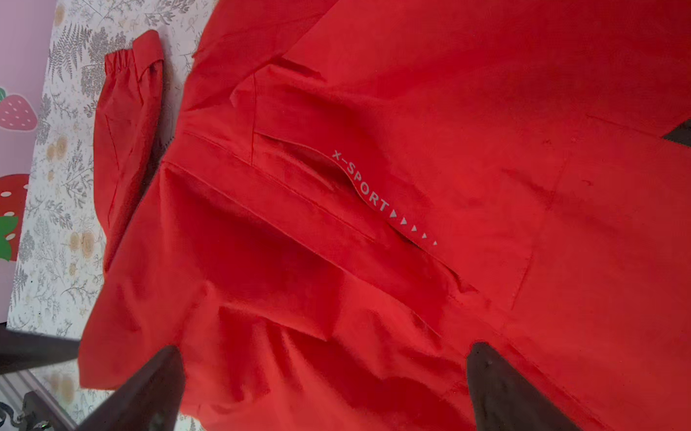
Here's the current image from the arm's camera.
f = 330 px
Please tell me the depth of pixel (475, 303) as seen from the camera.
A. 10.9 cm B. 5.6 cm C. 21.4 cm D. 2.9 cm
C. 21.4 cm

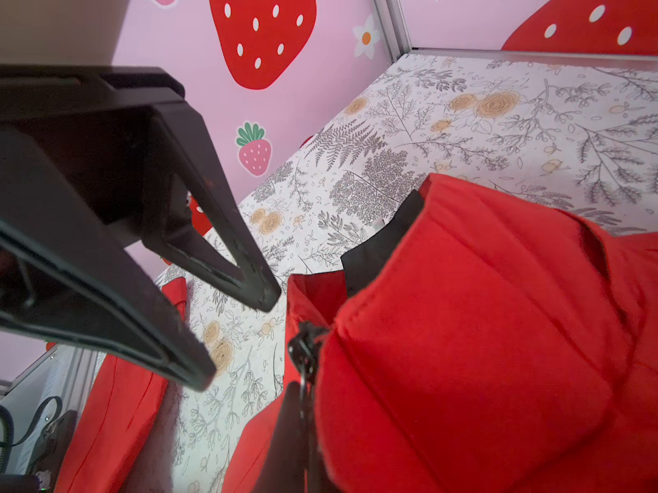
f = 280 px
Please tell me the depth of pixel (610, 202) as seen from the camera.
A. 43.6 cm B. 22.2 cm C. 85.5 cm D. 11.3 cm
B. 22.2 cm

